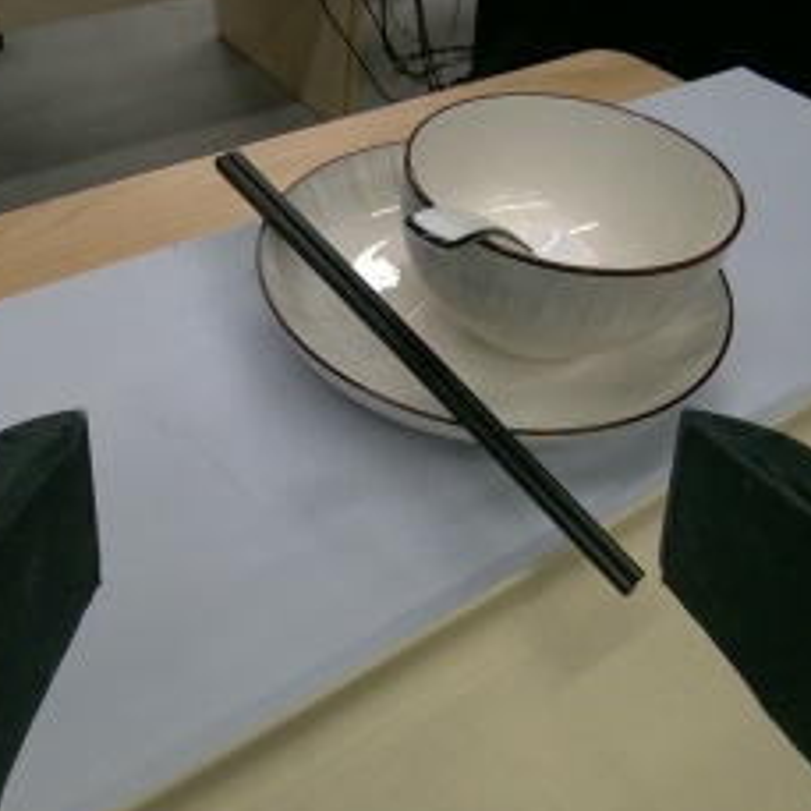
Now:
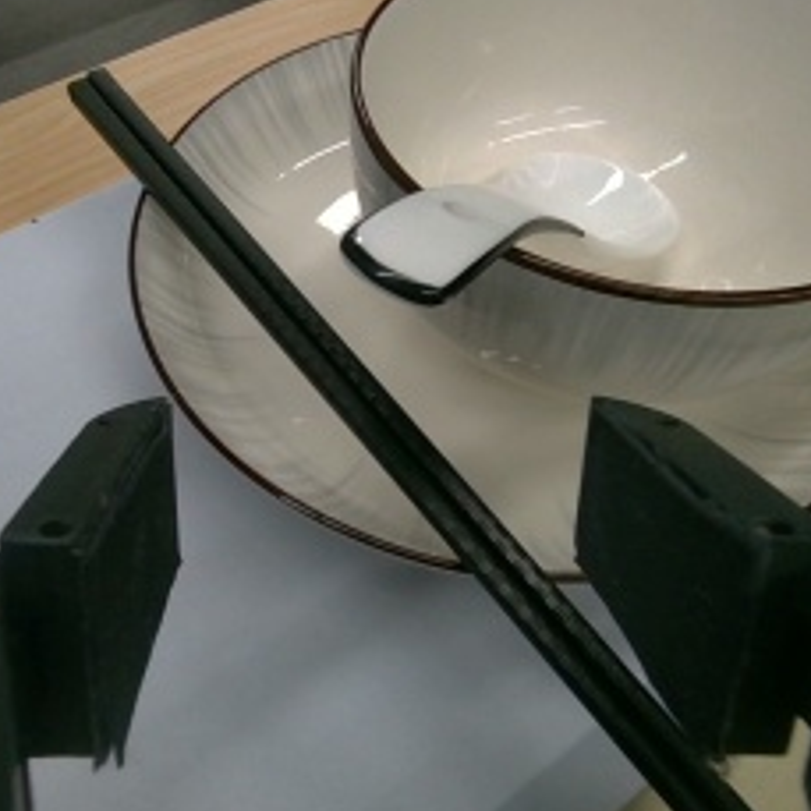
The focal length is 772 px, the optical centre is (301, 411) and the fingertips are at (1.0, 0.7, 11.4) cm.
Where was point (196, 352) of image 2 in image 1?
[295, 319]
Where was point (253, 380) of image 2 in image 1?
[326, 338]
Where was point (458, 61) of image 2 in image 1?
[466, 160]
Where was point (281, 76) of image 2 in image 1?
[349, 165]
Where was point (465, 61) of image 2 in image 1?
[471, 163]
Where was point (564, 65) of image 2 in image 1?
[528, 168]
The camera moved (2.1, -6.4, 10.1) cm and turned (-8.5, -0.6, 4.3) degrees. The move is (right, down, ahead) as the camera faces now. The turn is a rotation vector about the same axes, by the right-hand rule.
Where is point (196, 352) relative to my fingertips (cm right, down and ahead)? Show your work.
Same point in image 1: (295, 319)
Lens distortion: small
Without the rotation = (295, 319) rotated by (8.5, 0.6, -4.3) degrees = (292, 200)
Disparity in y = 200 - 352 = -152 px
Pixels from centre = 200 - 411 = -211 px
Depth = (focal length * move down - pixels from centre * move ahead) / disparity = (772 * (-6.4) - (-211) * 10.1) / (-152) = (-4940.8 - (-2131.1)) / (-152) = -2809.7 / (-152) = 18.5 cm
Right of the camera = (x - centre x) * depth / focal length = (196 - 301) * 18.5 / 772 = -2.5 cm
Down from the camera = (y - centre y) * depth / focal length = (352 - 411) * 18.5 / 772 = -1.4 cm
From the fingertips = (right, down, depth) - fingertips = (-2.5, -1.4, 18.5) - (1.0, 0.7, 11.4) = (-3.5, -2.1, 7.1) cm
Is that point where the fingertips would close? no
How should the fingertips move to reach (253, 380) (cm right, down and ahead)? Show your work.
Same point in image 1: (326, 338)
Lens distortion: small
Without the rotation = (326, 338) rotated by (8.5, 0.6, -4.3) degrees = (325, 218)
Disparity in y = 218 - 380 = -162 px
Pixels from centre = 218 - 411 = -193 px
Depth = (focal length * move down - pixels from centre * move ahead) / disparity = (772 * (-6.4) - (-193) * 10.1) / (-162) = (-4940.8 - (-1949.3)) / (-162) = -2991.5 / (-162) = 18.5 cm
Right of the camera = (x - centre x) * depth / focal length = (253 - 301) * 18.5 / 772 = -1.2 cm
Down from the camera = (y - centre y) * depth / focal length = (380 - 411) * 18.5 / 772 = -0.7 cm
From the fingertips = (right, down, depth) - fingertips = (-1.2, -0.7, 18.5) - (1.0, 0.7, 11.4) = (-2.2, -1.4, 7.1) cm
Is that point where the fingertips would close? no
